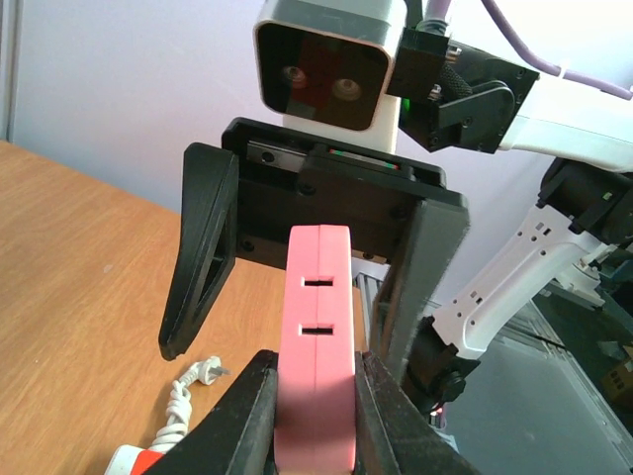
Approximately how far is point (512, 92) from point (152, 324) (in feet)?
1.511

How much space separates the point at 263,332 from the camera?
0.563 meters

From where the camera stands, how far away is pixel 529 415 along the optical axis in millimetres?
671

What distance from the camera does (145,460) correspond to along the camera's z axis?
0.918 ft

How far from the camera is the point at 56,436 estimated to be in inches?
13.65

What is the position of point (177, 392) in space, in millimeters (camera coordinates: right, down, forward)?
(-144, 167, 409)

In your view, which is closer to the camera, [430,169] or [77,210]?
[430,169]

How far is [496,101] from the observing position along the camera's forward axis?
0.727 ft

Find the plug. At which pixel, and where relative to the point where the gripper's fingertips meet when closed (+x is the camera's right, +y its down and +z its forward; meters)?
[316,328], offset (0.000, -0.013, -0.007)

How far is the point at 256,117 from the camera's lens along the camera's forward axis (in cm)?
66.5

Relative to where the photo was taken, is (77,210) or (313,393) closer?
(313,393)

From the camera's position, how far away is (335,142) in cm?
16.7

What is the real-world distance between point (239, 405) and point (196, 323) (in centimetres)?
8.3

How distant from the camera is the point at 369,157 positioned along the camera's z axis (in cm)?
16.5

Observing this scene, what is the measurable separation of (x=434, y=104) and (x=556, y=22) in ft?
1.717

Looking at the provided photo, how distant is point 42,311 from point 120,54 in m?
0.421

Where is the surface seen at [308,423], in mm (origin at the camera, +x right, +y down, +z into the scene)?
(-1, 38, 77)

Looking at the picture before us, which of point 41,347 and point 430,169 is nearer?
point 430,169
